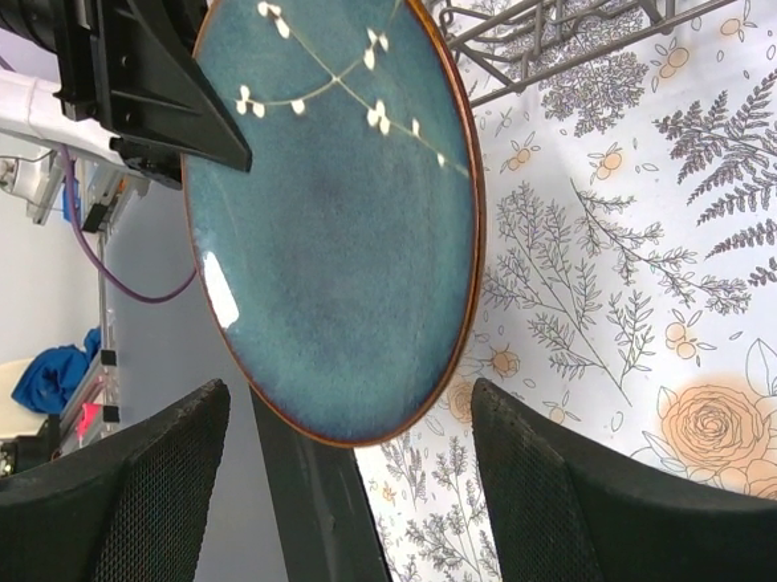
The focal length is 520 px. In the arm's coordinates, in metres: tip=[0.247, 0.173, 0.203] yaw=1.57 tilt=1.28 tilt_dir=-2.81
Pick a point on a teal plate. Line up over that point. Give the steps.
Teal plate: pixel (340, 251)
Where the gripper would land: (616, 424)
Gap right in the picture: about -0.052 m
Gap up in the picture: about 0.071 m
Picture right, in the arm's axes = (cos(yaw), sin(yaw)) = (cos(1.57), sin(1.57)) = (0.001, 1.000)
Picture up, in the arm's axes = (-sin(yaw), cos(yaw)) = (-1.000, 0.001)
Move = gap right * picture right + gap up * picture up = -0.052 * (0.001, 1.000) + 0.071 * (-1.000, 0.001) = (-0.071, -0.052) m
Goal = tip + move = (0.247, 0.173) + (-0.071, -0.052) = (0.176, 0.121) m
Length of the move = sqrt((-0.071)^2 + (-0.052)^2) = 0.088 m
Lined up before moving (within 0.02 m)? 0.088 >= 0.02, so no
